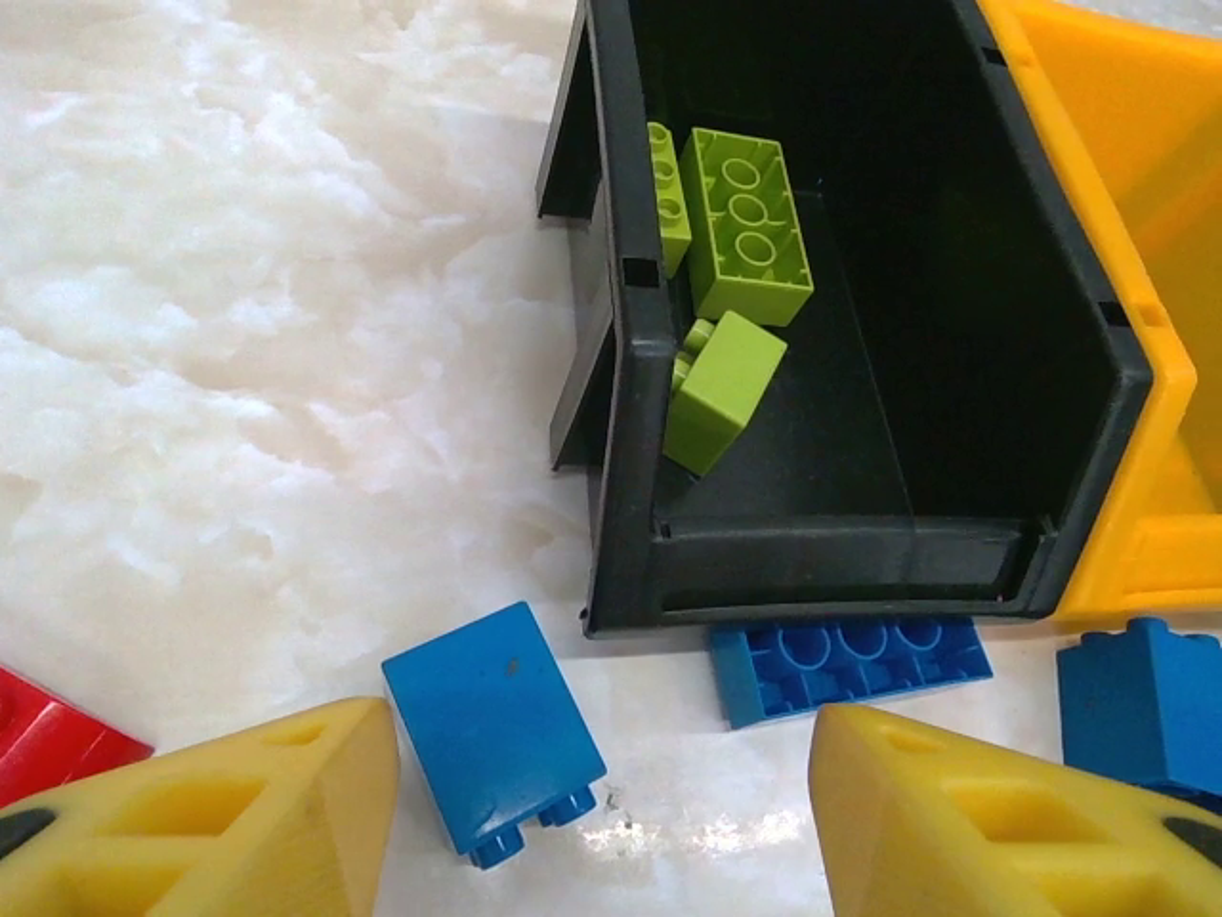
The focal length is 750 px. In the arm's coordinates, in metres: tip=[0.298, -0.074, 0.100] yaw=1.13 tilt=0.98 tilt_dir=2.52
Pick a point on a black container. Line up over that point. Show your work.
Black container: at (923, 463)
Going straight down, the gripper lands at: (527, 785)
Gap right in the picture ≈ 0.117 m
Gap up in the picture ≈ 0.093 m
Picture right, in the arm's axes = (cos(yaw), sin(yaw)) = (cos(1.13), sin(1.13)) = (0.427, 0.904)
Picture up, in the arm's axes = (-sin(yaw), cos(yaw)) = (-0.904, 0.427)
Move = gap right × picture right + gap up × picture up = 0.117 × (0.427, 0.904) + 0.093 × (-0.904, 0.427) = (-0.034, 0.145) m
Goal = tip + move = (0.298, -0.074) + (-0.034, 0.145) = (0.264, 0.071) m
Distance to move = √((-0.034)² + 0.145²) = 0.149 m
Lined up already (within 0.02 m)? 0.149 ≥ 0.02, so no
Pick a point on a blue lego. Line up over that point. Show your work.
Blue lego: at (503, 744)
Going straight down, the gripper lands at: (527, 785)
Gap right in the picture ≈ -0.005 m
Gap up in the picture ≈ 0.006 m
Picture right, in the arm's axes = (cos(yaw), sin(yaw)) = (cos(1.13), sin(1.13)) = (0.427, 0.904)
Picture up, in the arm's axes = (-sin(yaw), cos(yaw)) = (-0.904, 0.427)
Move = gap right × picture right + gap up × picture up = -0.005 × (0.427, 0.904) + 0.006 × (-0.904, 0.427) = (-0.008, -0.002) m
Goal = tip + move = (0.298, -0.074) + (-0.008, -0.002) = (0.290, -0.076) m
Distance to move = √((-0.008)² + (-0.002)²) = 0.008 m
Lined up already (within 0.02 m)? 0.008 < 0.02, so yes
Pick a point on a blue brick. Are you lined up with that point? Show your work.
Blue brick: at (774, 669)
Going straight down, the gripper lands at: (527, 785)
Gap right in the picture ≈ 0.061 m
Gap up in the picture ≈ 0.029 m
Picture right, in the arm's axes = (cos(yaw), sin(yaw)) = (cos(1.13), sin(1.13)) = (0.427, 0.904)
Picture up, in the arm's axes = (-sin(yaw), cos(yaw)) = (-0.904, 0.427)
Move = gap right × picture right + gap up × picture up = 0.061 × (0.427, 0.904) + 0.029 × (-0.904, 0.427) = (0.000, 0.068) m
Goal = tip + move = (0.298, -0.074) + (0.000, 0.068) = (0.298, -0.006) m
Distance to move = √(0.000² + 0.068²) = 0.068 m
Lined up (within 0.02 m)? 0.068 ≥ 0.02, so no
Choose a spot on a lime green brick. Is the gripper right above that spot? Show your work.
Lime green brick: at (749, 266)
Going straight down, the gripper lands at: (527, 785)
Gap right in the picture ≈ 0.059 m
Gap up in the picture ≈ 0.143 m
Picture right, in the arm's axes = (cos(yaw), sin(yaw)) = (cos(1.13), sin(1.13)) = (0.427, 0.904)
Picture up, in the arm's axes = (-sin(yaw), cos(yaw)) = (-0.904, 0.427)
Move = gap right × picture right + gap up × picture up = 0.059 × (0.427, 0.904) + 0.143 × (-0.904, 0.427) = (-0.104, 0.114) m
Goal = tip + move = (0.298, -0.074) + (-0.104, 0.114) = (0.194, 0.040) m
Distance to move = √((-0.104)² + 0.114²) = 0.154 m
Lined up (within 0.02 m)? 0.154 ≥ 0.02, so no
